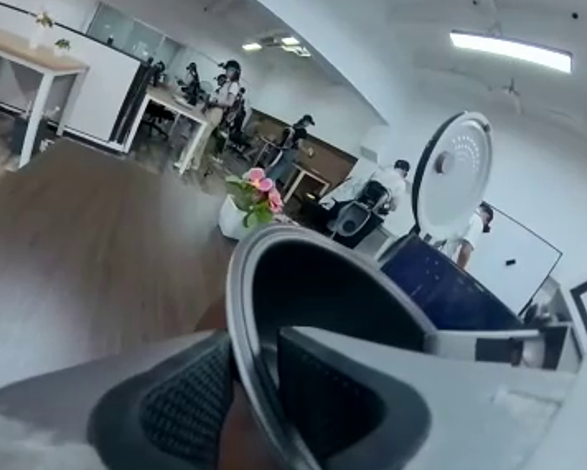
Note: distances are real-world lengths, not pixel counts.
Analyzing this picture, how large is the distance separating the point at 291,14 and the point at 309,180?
9.996 feet

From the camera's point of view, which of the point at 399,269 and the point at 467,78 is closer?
the point at 399,269

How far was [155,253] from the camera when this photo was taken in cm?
32.9

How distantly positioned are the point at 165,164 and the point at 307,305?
3.179 metres

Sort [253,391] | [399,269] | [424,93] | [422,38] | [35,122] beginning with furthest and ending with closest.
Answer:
[424,93] > [422,38] > [35,122] > [399,269] > [253,391]

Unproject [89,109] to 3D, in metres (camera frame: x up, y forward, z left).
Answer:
(1.205, 1.719, 1.957)

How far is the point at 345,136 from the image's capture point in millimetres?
4545

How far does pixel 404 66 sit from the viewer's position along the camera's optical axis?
10.805 ft

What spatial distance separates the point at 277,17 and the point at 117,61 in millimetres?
1750

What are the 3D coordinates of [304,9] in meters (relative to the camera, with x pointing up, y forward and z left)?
(2.514, 2.156, -0.225)

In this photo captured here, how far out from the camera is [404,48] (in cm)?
309.5

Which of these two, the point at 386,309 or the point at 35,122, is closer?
the point at 386,309

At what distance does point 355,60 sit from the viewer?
2851mm

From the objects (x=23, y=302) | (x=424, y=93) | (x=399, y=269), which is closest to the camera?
(x=23, y=302)

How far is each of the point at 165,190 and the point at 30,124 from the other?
1549mm

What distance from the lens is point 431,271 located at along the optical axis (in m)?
0.358

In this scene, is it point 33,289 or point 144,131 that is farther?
point 144,131

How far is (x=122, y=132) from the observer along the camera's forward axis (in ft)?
6.855

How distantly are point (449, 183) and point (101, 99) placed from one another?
9.052 ft

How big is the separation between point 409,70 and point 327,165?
2.236m

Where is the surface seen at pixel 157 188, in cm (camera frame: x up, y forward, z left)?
(9.6, 47.4, 29.1)

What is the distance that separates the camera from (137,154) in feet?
8.159

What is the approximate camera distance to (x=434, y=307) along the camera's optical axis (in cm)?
32.7
